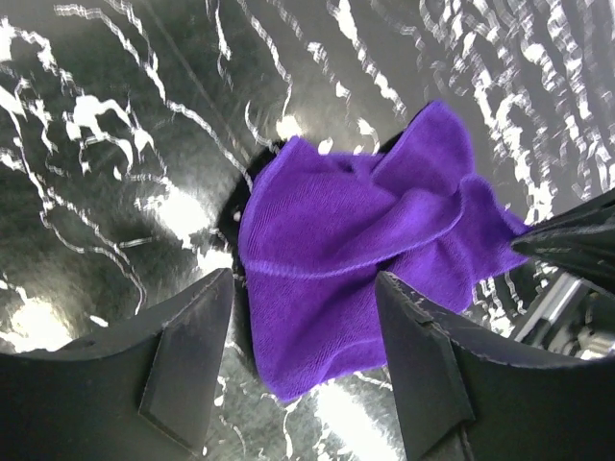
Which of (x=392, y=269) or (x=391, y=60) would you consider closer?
(x=392, y=269)

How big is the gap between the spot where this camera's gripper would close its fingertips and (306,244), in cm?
8.0

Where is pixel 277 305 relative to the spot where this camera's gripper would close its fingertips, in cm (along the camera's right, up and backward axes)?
(-1.8, -2.7, -9.0)

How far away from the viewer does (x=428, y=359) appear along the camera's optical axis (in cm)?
8.7

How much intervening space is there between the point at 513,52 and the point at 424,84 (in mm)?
132

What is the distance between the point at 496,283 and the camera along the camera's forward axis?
39.0 cm

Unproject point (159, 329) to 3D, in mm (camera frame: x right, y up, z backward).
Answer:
(-34, -22, -85)

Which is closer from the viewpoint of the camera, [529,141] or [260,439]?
[260,439]

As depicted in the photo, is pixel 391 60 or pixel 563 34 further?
pixel 563 34

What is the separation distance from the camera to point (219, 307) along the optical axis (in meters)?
0.129

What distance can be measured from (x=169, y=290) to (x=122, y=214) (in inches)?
2.10

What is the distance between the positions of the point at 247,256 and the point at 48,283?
0.353 ft

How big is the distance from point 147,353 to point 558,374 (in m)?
0.069

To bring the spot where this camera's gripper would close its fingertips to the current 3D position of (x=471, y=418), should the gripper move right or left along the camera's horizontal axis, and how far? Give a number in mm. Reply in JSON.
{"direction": "right", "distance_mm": 30}

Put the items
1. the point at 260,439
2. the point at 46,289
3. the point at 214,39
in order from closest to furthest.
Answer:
the point at 46,289 → the point at 214,39 → the point at 260,439

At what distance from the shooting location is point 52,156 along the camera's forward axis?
0.647ft

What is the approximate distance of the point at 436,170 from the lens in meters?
0.306

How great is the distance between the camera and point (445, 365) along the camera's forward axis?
0.250 ft

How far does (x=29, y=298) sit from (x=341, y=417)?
236mm

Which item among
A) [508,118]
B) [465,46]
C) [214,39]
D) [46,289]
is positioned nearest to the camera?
[46,289]

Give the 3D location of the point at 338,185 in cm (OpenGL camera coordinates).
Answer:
(1.9, 3.0, -23.4)

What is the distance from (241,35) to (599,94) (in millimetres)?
462

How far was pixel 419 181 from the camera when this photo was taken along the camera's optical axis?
297mm

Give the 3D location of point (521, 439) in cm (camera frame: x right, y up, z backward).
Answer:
(3.2, -3.1, -5.5)

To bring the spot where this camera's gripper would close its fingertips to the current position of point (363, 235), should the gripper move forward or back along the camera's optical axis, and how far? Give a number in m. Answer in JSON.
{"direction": "forward", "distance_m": 0.082}

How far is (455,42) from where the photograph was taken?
1.097 feet

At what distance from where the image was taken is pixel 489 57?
0.357 metres
